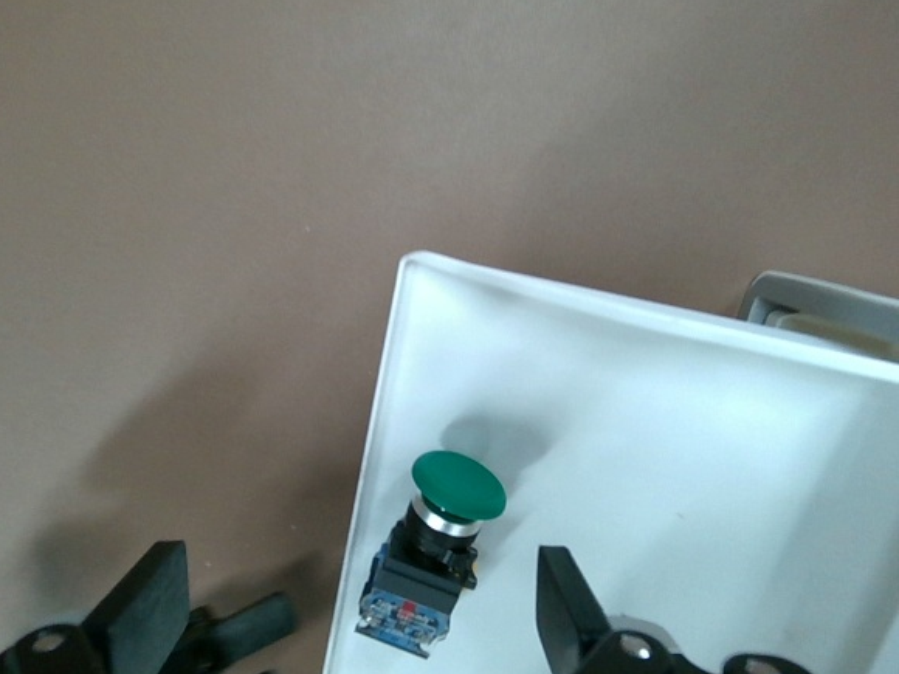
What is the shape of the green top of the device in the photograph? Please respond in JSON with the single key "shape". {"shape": "round"}
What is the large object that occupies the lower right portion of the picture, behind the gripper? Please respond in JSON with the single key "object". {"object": "white tray"}
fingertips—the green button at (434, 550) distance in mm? 80 millimeters
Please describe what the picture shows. The picture shows a push button with a green cap lying in a white tray on a brown surface, with black gripper parts visible along the bottom edge and part of a grey object behind the tray.
